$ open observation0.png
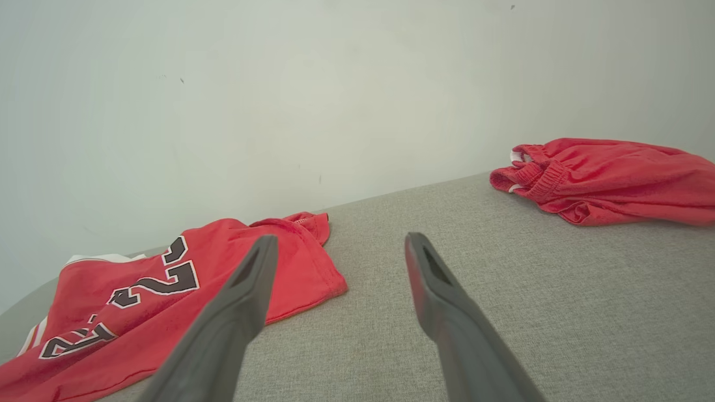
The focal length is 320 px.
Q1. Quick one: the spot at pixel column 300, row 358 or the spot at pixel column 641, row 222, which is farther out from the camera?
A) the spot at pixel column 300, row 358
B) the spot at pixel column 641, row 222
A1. B

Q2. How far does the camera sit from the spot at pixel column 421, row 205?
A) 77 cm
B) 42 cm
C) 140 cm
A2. B

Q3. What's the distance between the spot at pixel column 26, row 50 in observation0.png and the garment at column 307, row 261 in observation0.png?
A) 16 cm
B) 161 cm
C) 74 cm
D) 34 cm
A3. C

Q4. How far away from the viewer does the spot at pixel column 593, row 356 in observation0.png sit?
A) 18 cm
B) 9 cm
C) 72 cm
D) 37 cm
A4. A

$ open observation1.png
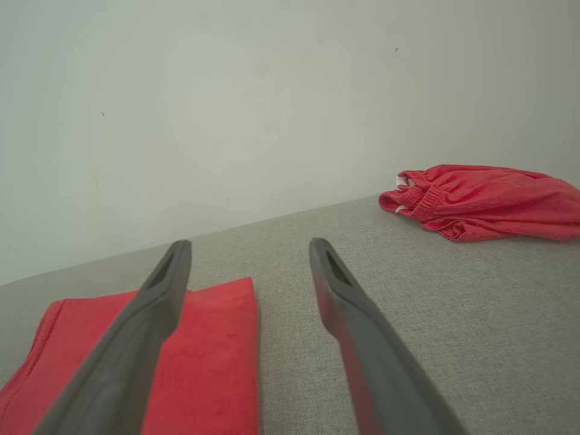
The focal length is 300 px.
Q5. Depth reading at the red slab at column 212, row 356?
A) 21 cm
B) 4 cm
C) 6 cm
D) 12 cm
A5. A

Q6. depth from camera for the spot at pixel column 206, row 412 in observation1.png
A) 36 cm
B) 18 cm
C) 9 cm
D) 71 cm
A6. B

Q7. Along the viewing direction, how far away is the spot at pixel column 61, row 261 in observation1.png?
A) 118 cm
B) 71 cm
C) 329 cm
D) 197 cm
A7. B

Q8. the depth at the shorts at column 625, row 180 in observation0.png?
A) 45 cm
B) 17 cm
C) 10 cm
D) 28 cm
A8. D

